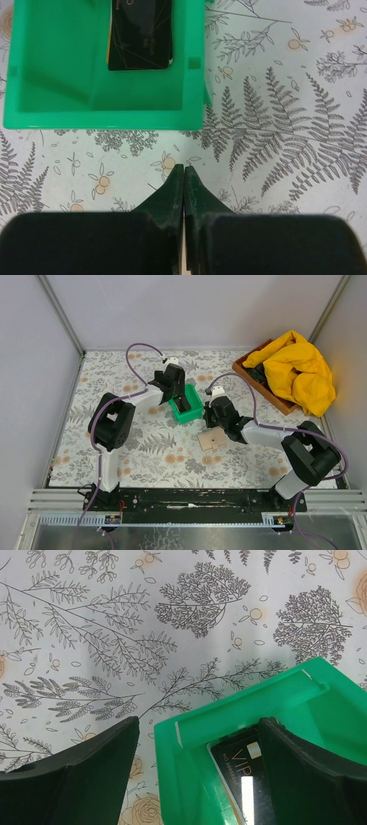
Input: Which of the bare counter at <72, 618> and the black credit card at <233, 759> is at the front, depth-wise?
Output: black credit card
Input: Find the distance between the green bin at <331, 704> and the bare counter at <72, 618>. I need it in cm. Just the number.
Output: 20.1
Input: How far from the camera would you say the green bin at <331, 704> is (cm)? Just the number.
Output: 14.6
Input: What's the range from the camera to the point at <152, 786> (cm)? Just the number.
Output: 19.6
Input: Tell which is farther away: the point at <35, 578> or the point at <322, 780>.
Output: point at <35, 578>
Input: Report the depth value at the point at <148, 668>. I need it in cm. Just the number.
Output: 19.8
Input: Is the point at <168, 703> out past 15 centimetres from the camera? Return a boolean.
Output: True
